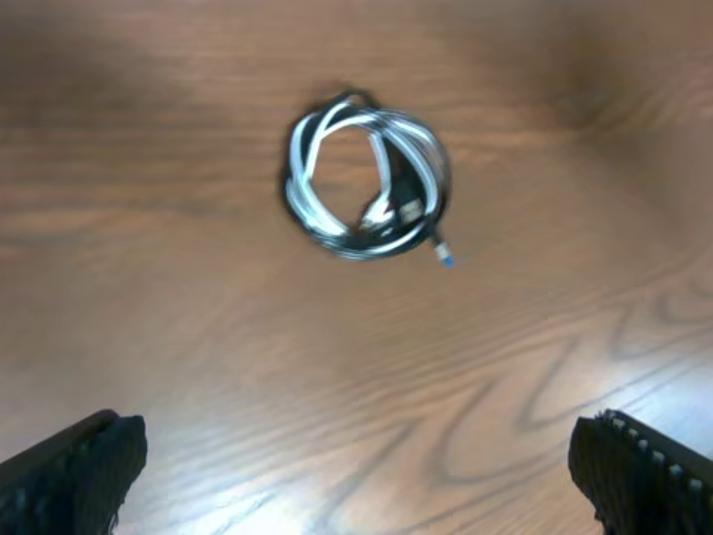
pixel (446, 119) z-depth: 416 millimeters.
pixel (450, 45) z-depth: 431 millimeters.
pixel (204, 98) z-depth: 320 millimeters.
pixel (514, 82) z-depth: 464 millimeters.
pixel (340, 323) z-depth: 342 millimeters.
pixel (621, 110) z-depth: 540 millimeters.
